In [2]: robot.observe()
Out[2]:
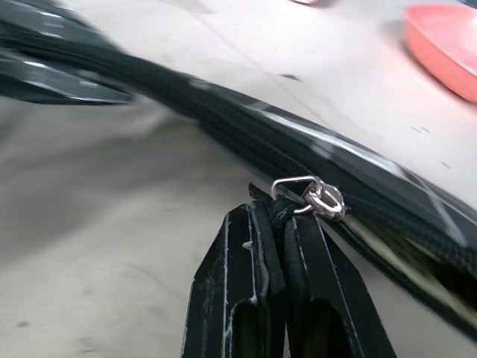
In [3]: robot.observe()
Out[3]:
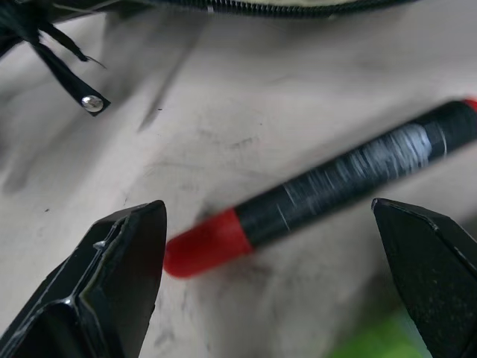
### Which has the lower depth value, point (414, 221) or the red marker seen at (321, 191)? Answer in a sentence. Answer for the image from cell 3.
Looking at point (414, 221) and the red marker seen at (321, 191), what sits nearer the lens is point (414, 221).

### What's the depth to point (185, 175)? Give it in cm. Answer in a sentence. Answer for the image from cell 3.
The distance between the lens and point (185, 175) is 13.0 cm.

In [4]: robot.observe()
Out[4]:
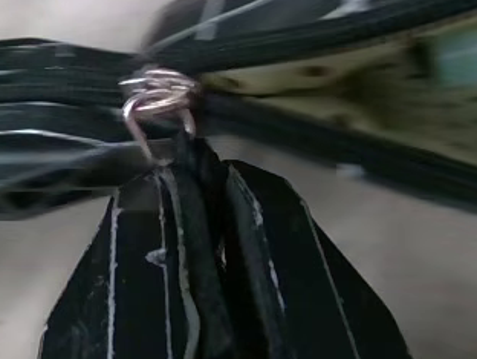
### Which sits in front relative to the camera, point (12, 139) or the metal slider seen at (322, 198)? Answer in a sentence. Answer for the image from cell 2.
Of the two, point (12, 139) and the metal slider seen at (322, 198), the one nearest the camera is the metal slider seen at (322, 198).

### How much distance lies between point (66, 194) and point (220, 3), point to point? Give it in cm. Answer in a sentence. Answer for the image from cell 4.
Between point (66, 194) and point (220, 3), the distance is 4.9 cm.

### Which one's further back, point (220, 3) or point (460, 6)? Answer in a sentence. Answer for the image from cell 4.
Checking point (220, 3) against point (460, 6), the farther from the camera turns out to be point (220, 3).

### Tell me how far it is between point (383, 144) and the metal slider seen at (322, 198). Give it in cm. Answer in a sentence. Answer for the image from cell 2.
A straight line from point (383, 144) to the metal slider seen at (322, 198) would be 14.6 cm long.

